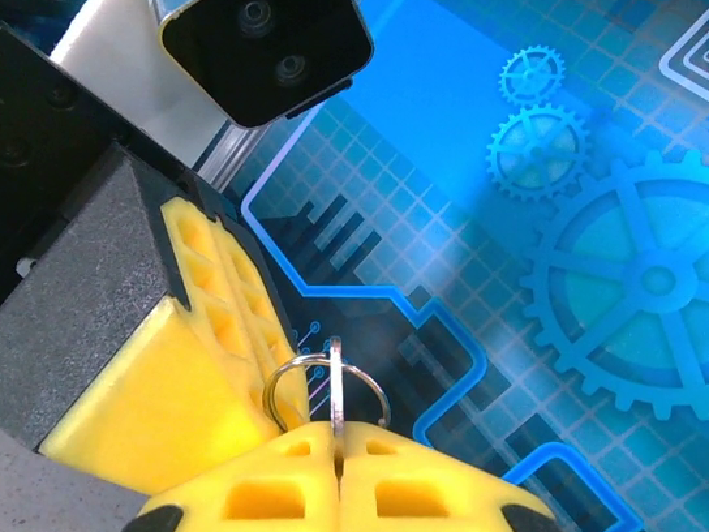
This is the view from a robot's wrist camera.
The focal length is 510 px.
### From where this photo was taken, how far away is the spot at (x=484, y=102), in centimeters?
69.4

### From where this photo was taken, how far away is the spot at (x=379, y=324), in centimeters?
73.2

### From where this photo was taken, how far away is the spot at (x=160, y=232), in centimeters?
9.3

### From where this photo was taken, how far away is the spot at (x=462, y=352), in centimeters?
66.8

